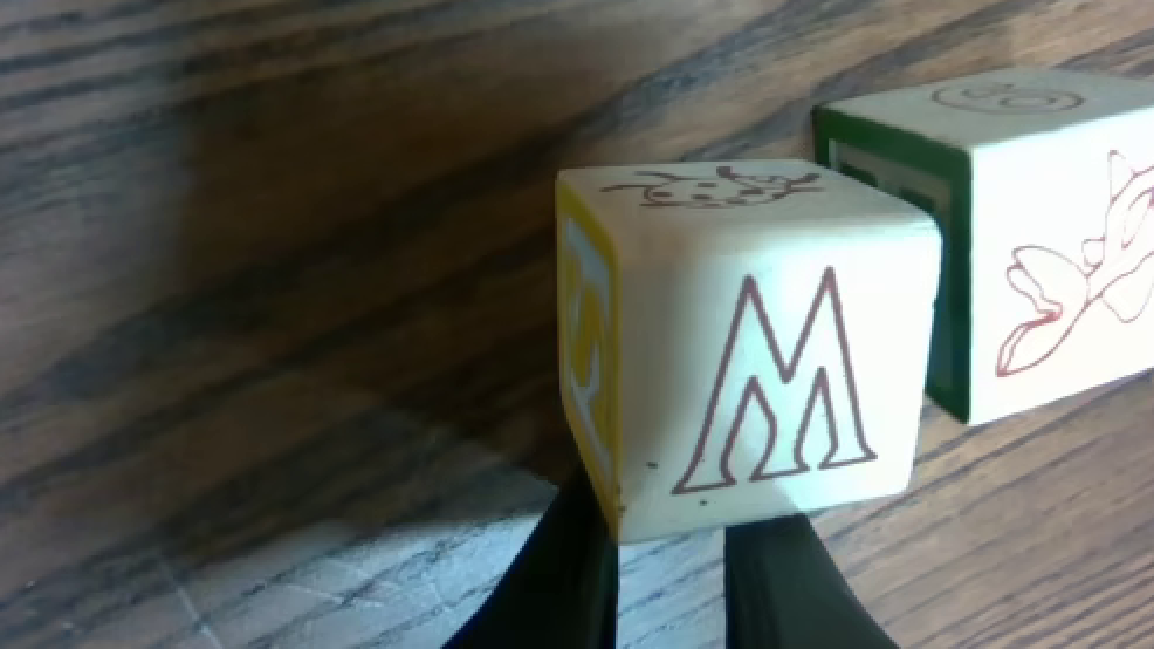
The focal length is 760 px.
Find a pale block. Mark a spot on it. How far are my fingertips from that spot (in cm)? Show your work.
Where the fingertips would meet: pixel (655, 498), depth ≈ 9.5 cm
Pale block: pixel (750, 275), depth ≈ 6.4 cm
Forward = object depth − fingertip depth = 6.4 − 9.5 = -3.1 cm
Right of the fingertips ≈ 0.8 cm
Down from the fingertips ≈ -3.0 cm
Distance = √(forward² + right² + down²) = √((-3.1)² + 0.8² + (-3.0)²) = 4.4 cm
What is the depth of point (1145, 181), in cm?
7.4
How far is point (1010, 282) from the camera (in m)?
0.072
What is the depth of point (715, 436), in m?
0.068
